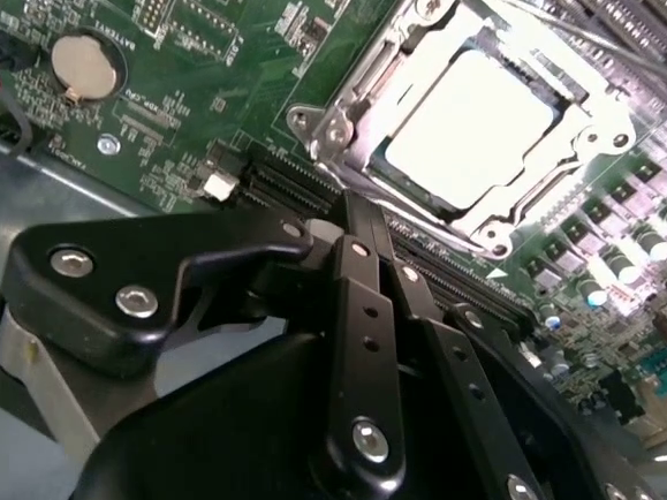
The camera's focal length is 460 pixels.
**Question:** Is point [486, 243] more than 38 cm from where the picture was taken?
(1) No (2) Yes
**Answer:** (1)

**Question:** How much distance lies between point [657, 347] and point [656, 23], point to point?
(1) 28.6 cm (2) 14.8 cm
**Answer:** (2)

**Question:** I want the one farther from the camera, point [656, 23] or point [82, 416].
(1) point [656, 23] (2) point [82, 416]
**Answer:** (1)

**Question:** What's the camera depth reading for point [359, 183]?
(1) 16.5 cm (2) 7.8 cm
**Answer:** (1)

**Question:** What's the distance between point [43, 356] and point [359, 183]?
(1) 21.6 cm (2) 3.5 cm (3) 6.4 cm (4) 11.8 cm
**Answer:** (4)

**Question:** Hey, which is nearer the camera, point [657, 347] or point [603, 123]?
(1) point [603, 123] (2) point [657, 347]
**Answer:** (1)

